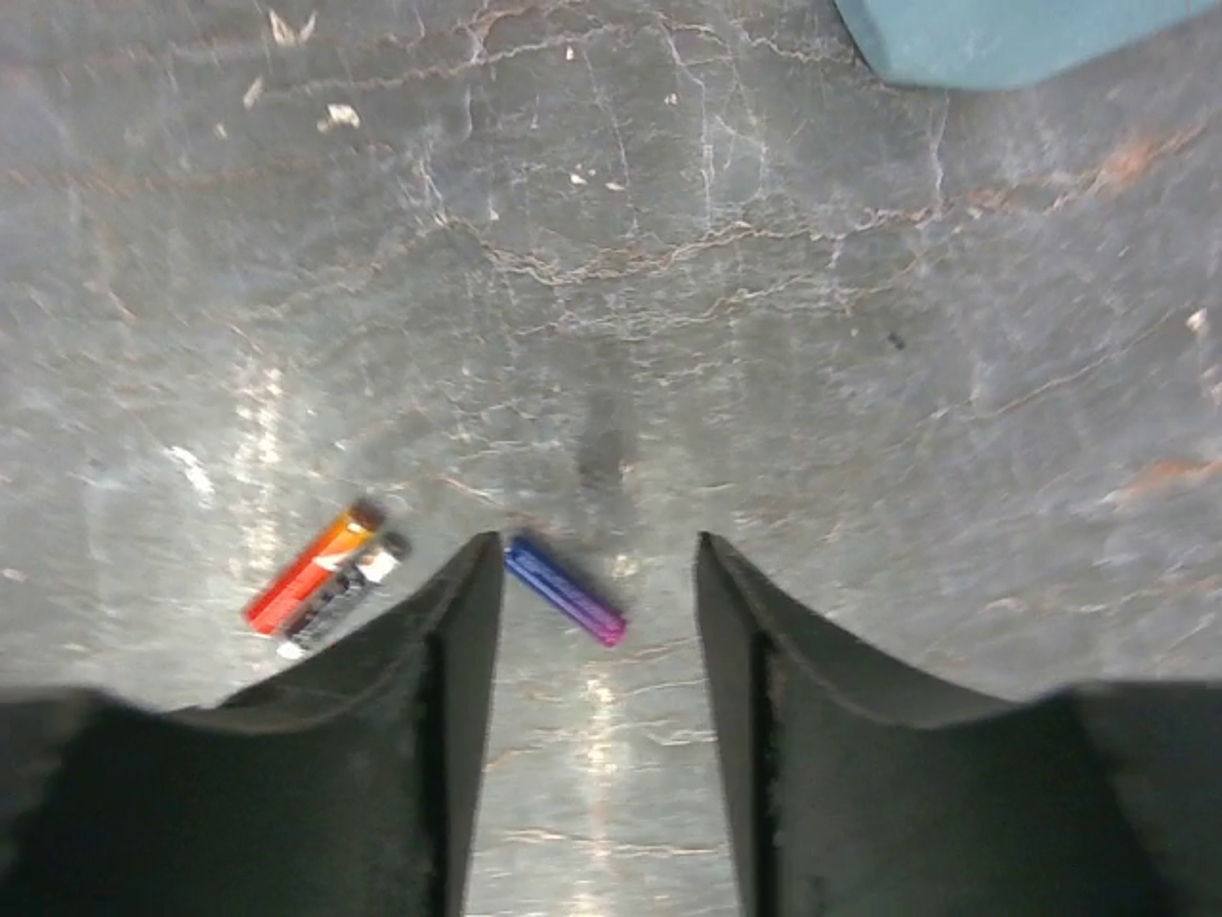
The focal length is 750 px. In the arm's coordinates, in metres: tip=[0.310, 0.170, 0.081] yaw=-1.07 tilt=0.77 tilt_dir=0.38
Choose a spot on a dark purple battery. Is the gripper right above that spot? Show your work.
Dark purple battery: at (527, 562)
Spot straight below the gripper: (568, 491)
Offset right in the image ≈ -0.012 m
Offset up in the image ≈ -0.021 m
Image right, in the arm's axes = (cos(yaw), sin(yaw)) = (cos(-1.07), sin(-1.07)) = (0.480, -0.877)
Image up, in the arm's axes = (-sin(yaw), cos(yaw)) = (0.877, 0.480)
Move = offset right × image right + offset up × image up = -0.012 × (0.480, -0.877) + (-0.021) × (0.877, 0.480) = (-0.024, 0.000) m
New position = tip + move = (0.310, 0.170) + (-0.024, 0.000) = (0.286, 0.170) m
Length of the move = √((-0.024)² + 0.000²) = 0.024 m
Lined up (within 0.02 m)? 0.024 ≥ 0.02, so no
